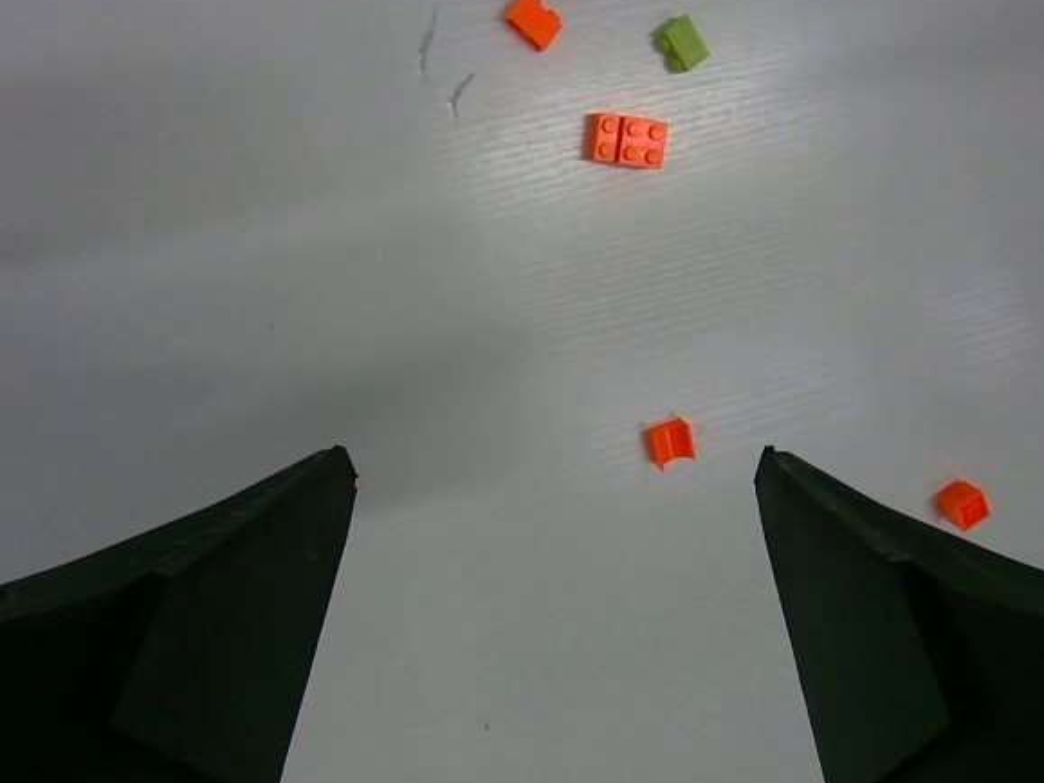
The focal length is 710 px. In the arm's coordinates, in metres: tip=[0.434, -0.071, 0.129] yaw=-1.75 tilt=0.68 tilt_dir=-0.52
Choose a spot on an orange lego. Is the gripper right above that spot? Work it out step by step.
Orange lego: pixel (531, 17)
Spot straight below the gripper: (480, 355)
Offset right in the picture ≈ 0.018 m
Offset up in the picture ≈ 0.112 m
Picture right, in the arm's axes = (cos(yaw), sin(yaw)) = (cos(-1.75), sin(-1.75)) = (-0.178, -0.984)
Picture up, in the arm's axes = (-sin(yaw), cos(yaw)) = (0.984, -0.178)
Move = offset right × picture right + offset up × picture up = 0.018 × (-0.178, -0.984) + 0.112 × (0.984, -0.178) = (0.107, -0.038) m
Target = tip + move = (0.434, -0.071) + (0.107, -0.038) = (0.541, -0.109) m
Distance to move = √(0.107² + (-0.038)²) = 0.114 m
Lined up (within 0.02 m)? 0.114 ≥ 0.02, so no
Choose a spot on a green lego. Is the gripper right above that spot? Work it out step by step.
Green lego: pixel (678, 42)
Spot straight below the gripper: (480, 355)
Offset right in the picture ≈ 0.070 m
Offset up in the picture ≈ 0.107 m
Picture right, in the arm's axes = (cos(yaw), sin(yaw)) = (cos(-1.75), sin(-1.75)) = (-0.178, -0.984)
Picture up, in the arm's axes = (-sin(yaw), cos(yaw)) = (0.984, -0.178)
Move = offset right × picture right + offset up × picture up = 0.070 × (-0.178, -0.984) + 0.107 × (0.984, -0.178) = (0.093, -0.088) m
Target = tip + move = (0.434, -0.071) + (0.093, -0.088) = (0.527, -0.159) m
Distance to move = √(0.093² + (-0.088)²) = 0.128 m
Lined up (within 0.02 m)? 0.128 ≥ 0.02, so no
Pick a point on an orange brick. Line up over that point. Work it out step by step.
Orange brick: pixel (642, 134)
Spot straight below the gripper: (480, 355)
Offset right in the picture ≈ 0.056 m
Offset up in the picture ≈ 0.076 m
Picture right, in the arm's axes = (cos(yaw), sin(yaw)) = (cos(-1.75), sin(-1.75)) = (-0.178, -0.984)
Picture up, in the arm's axes = (-sin(yaw), cos(yaw)) = (0.984, -0.178)
Move = offset right × picture right + offset up × picture up = 0.056 × (-0.178, -0.984) + 0.076 × (0.984, -0.178) = (0.065, -0.069) m
Target = tip + move = (0.434, -0.071) + (0.065, -0.069) = (0.499, -0.140) m
Distance to move = √(0.065² + (-0.069)²) = 0.095 m
Lined up already (within 0.02 m)? 0.095 ≥ 0.02, so no
